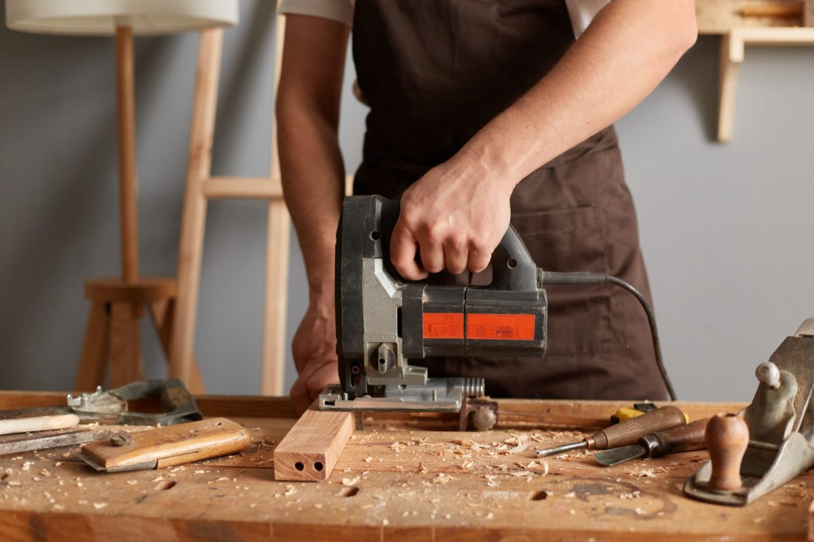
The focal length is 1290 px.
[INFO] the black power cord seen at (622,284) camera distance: 131.3 centimeters
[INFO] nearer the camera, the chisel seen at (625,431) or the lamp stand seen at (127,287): the chisel
